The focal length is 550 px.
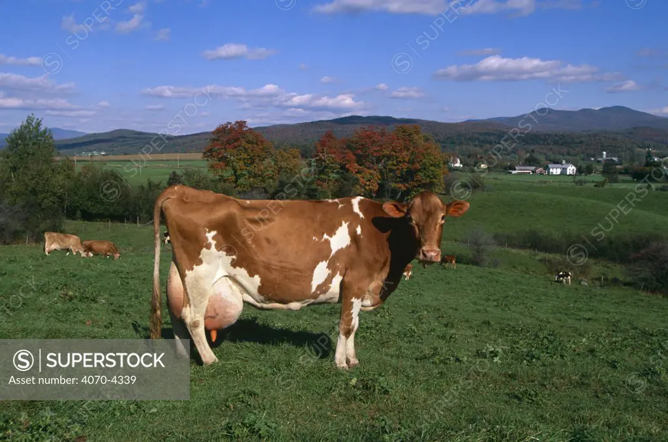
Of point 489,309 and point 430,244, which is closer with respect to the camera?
point 430,244

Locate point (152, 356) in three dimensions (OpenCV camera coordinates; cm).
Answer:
(-267, 200, 808)

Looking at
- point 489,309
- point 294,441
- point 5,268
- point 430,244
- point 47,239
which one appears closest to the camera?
point 294,441

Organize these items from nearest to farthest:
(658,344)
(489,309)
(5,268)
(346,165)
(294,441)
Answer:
1. (294,441)
2. (658,344)
3. (5,268)
4. (489,309)
5. (346,165)

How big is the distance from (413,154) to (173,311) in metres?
52.7

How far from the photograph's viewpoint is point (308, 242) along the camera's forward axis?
27.3ft

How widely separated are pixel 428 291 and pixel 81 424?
2181cm

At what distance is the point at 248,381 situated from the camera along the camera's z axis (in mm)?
7160

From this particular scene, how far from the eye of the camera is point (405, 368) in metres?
8.33

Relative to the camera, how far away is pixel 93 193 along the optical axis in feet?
185

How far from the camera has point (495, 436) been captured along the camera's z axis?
5.09m

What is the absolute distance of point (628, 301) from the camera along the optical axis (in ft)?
99.3

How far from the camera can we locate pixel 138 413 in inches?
230

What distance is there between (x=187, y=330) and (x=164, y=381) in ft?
5.92

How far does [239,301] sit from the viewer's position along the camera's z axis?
8.38 metres

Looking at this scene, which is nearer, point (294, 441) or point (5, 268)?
point (294, 441)

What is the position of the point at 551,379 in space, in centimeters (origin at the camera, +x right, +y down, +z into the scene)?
(341, 248, 858)

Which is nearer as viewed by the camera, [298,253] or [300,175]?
[298,253]

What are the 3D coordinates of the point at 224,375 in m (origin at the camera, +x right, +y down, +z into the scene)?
(-1.48, 2.09, 7.38)

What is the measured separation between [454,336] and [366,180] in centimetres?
4003

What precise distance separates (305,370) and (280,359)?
2.27ft

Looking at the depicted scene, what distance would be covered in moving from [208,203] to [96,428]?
150 inches

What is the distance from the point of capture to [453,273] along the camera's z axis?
34.6 metres
